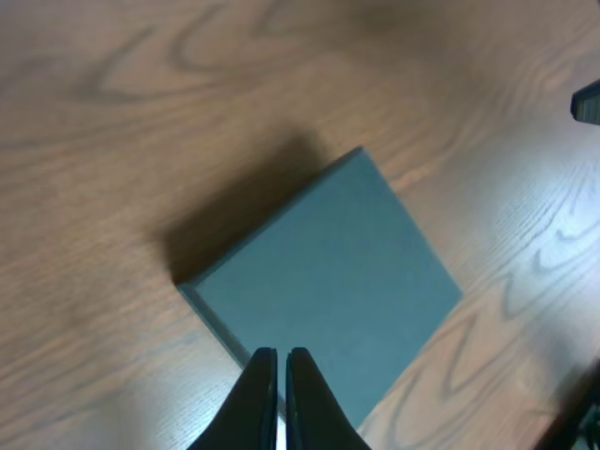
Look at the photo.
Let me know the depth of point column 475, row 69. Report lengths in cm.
roughly 59.3 cm
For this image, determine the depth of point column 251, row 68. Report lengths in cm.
roughly 43.6 cm
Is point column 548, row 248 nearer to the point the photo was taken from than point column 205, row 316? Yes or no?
no
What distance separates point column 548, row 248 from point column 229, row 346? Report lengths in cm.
roughly 49.2 cm
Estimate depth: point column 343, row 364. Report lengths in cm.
roughly 33.9 cm
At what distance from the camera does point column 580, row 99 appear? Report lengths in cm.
roughly 24.9 cm
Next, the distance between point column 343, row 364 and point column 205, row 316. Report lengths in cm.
roughly 12.2 cm
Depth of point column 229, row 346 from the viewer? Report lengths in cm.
roughly 36.5 cm
